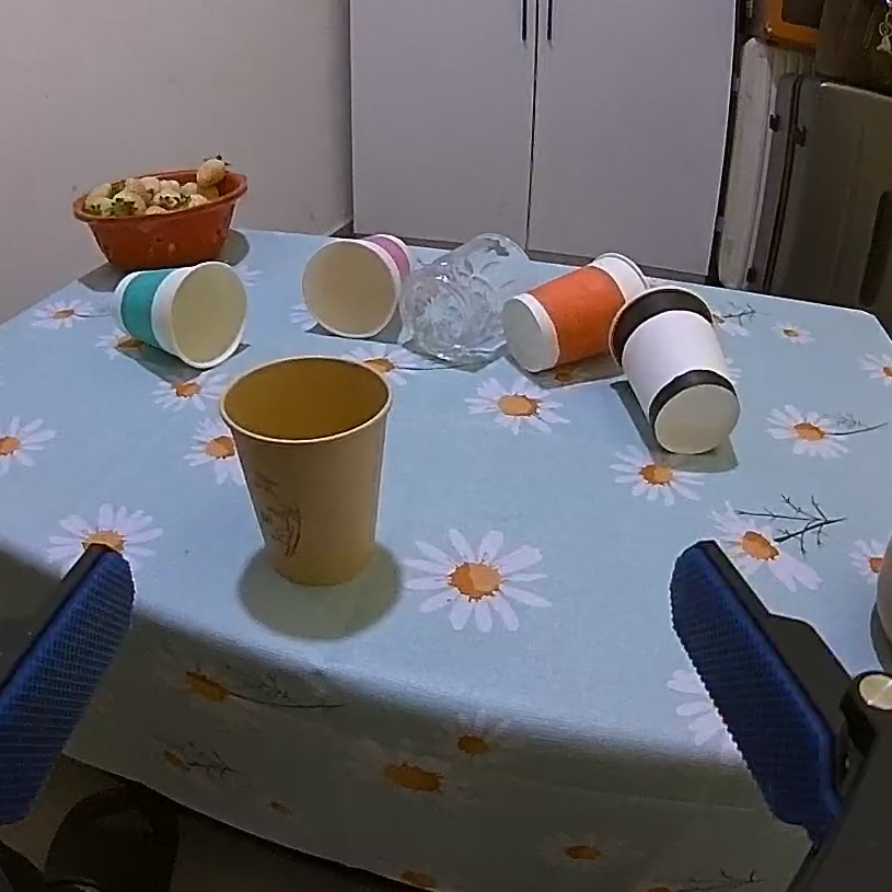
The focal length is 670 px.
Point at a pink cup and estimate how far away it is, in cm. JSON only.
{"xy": [354, 284], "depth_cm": 50.4}
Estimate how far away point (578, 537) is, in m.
0.321
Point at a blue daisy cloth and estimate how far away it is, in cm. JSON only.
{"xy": [570, 517], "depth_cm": 33.5}
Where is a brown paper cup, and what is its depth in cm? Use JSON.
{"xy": [310, 470], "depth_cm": 25.6}
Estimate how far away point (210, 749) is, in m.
0.323
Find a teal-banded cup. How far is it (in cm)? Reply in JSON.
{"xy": [184, 311], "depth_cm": 44.6}
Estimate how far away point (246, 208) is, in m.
1.455
